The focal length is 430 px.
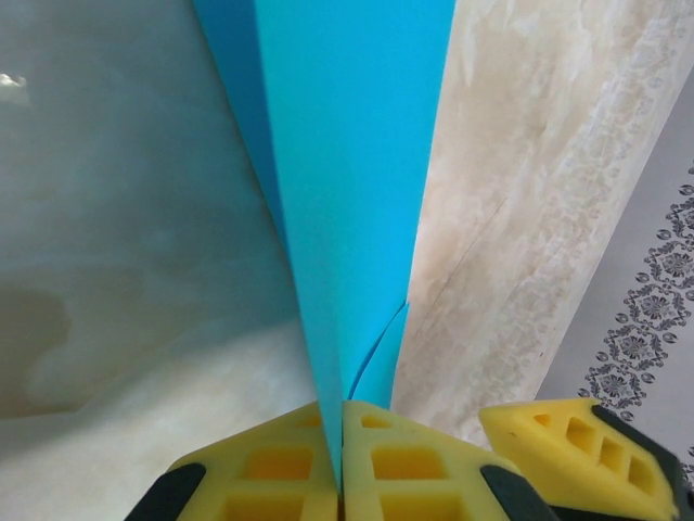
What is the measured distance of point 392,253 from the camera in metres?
0.139

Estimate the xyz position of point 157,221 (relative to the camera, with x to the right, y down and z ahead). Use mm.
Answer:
(-33, -8, 77)

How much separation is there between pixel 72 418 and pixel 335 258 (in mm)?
66

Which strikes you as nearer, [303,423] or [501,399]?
[303,423]

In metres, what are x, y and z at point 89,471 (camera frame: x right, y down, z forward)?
(-0.052, 0.043, 0.088)

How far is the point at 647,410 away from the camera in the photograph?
1.824 ft

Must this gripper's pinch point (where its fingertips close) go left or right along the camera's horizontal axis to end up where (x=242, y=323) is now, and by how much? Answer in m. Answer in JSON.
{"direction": "left", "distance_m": 0.024}

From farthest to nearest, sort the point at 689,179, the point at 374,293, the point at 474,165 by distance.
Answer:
the point at 689,179 → the point at 474,165 → the point at 374,293

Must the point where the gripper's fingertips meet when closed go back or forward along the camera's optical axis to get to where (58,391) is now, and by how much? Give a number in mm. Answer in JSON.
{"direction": "back", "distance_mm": 18}

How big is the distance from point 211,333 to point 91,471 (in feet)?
0.120

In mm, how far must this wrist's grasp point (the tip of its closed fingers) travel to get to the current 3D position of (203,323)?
37

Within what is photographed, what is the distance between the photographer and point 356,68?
94mm

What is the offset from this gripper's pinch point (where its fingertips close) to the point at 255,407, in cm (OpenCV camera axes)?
(-2.5, 0.6, 2.7)

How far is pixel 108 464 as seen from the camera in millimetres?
90

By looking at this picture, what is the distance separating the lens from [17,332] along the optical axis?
0.067m

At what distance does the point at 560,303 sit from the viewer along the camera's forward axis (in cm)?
41.7

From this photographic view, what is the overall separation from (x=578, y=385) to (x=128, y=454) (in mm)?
646

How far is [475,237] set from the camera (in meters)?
0.189

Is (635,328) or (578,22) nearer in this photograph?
(578,22)

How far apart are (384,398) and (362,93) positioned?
124mm

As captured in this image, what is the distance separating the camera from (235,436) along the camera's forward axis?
0.072 metres

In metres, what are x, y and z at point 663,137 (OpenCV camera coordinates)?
(0.404, -0.159, 0.528)

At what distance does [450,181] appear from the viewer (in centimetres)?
15.2

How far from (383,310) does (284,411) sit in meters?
0.046

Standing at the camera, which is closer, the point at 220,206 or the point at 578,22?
the point at 220,206

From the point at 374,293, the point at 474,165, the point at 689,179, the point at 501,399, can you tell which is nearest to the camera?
the point at 374,293

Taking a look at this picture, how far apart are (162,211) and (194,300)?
0.022 metres
